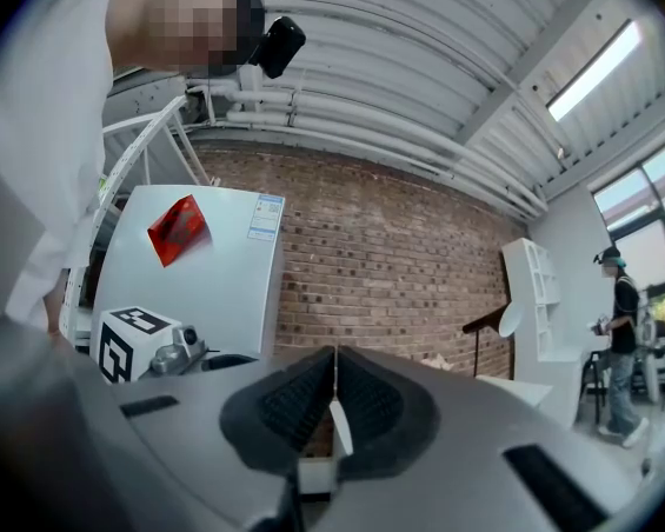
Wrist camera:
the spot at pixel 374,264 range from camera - 114.1 centimeters.
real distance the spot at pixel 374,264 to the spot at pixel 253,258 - 87.7 centimeters.
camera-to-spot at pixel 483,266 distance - 138.2 centimeters.
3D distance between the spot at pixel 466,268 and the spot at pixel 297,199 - 149.7 centimeters.
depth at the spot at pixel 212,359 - 16.1 centimeters.
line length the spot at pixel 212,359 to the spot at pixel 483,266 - 197.9 centimeters.
